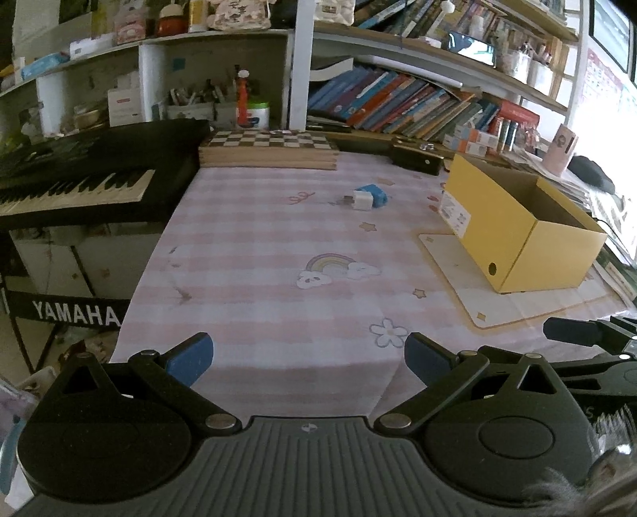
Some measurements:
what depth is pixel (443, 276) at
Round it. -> 36 centimeters
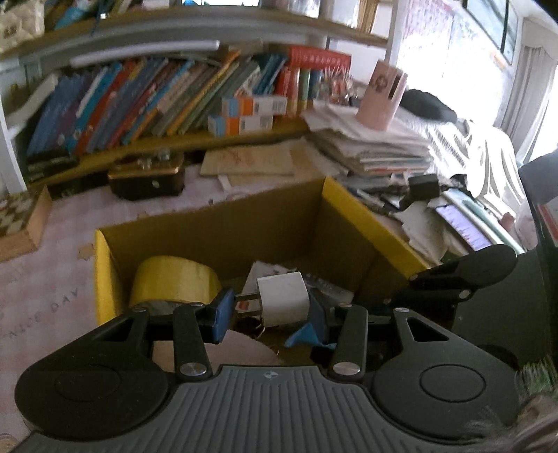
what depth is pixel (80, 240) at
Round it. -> 32 centimeters
